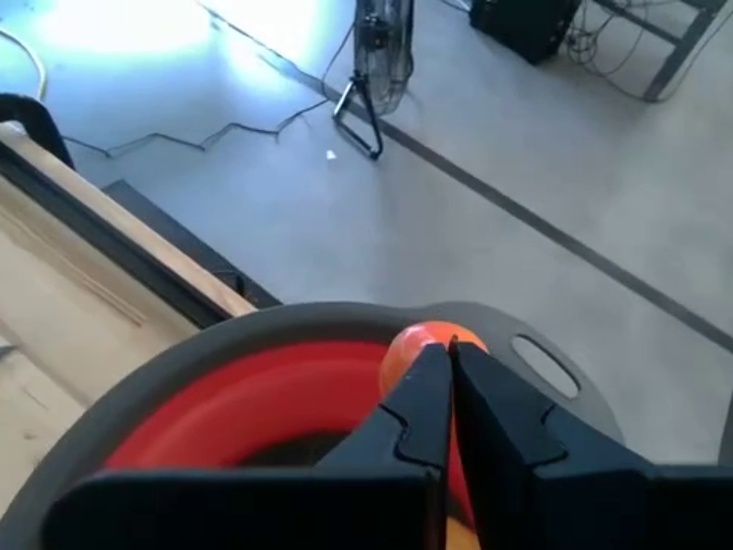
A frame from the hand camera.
Camera distance of the smooth red bowl at (263,401), in centimeters?
The smooth red bowl at (263,401) sits 21 cm from the camera.

Camera distance of point (119,164), in centimeters?
Point (119,164) sits 166 cm from the camera.

Camera distance of point (680,289), in centimeters?
Point (680,289) sits 172 cm from the camera.

